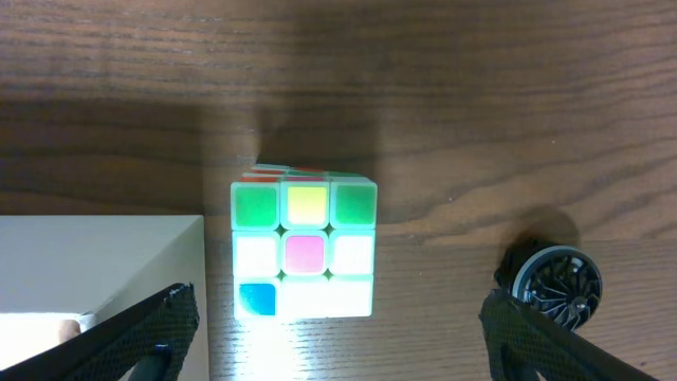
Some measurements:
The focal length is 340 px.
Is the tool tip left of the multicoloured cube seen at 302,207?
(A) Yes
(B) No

(B)

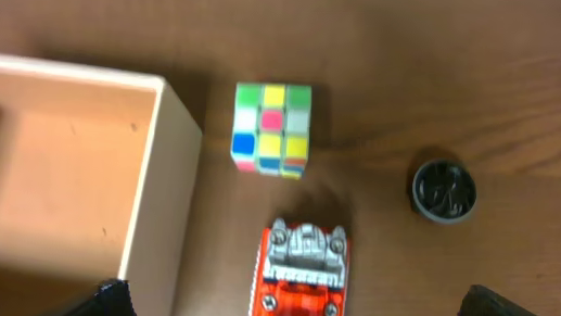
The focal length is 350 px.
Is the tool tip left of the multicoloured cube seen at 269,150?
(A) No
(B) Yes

(A)

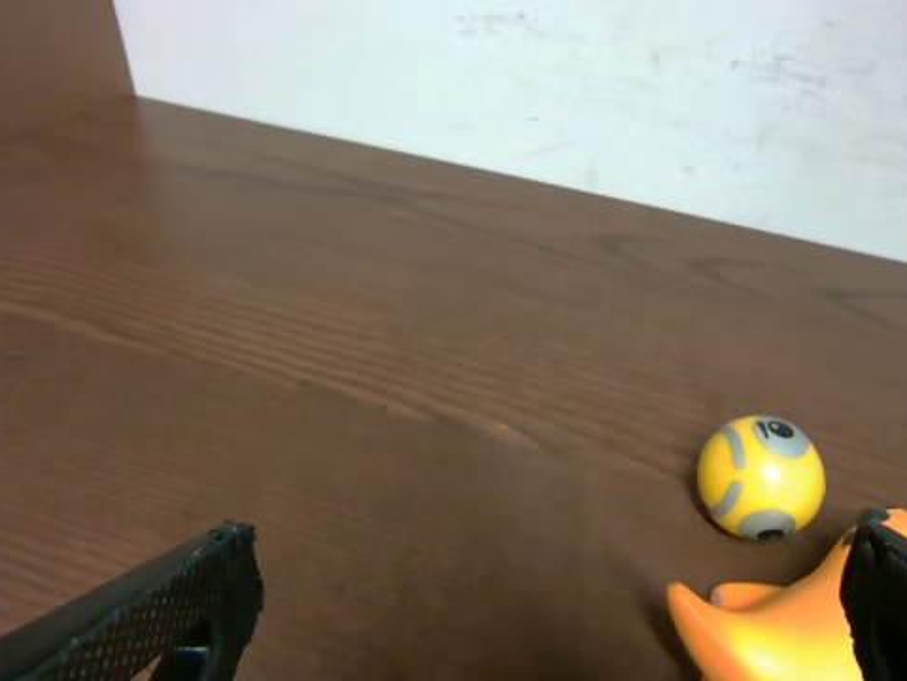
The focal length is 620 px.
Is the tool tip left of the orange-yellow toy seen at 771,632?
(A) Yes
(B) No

(A)

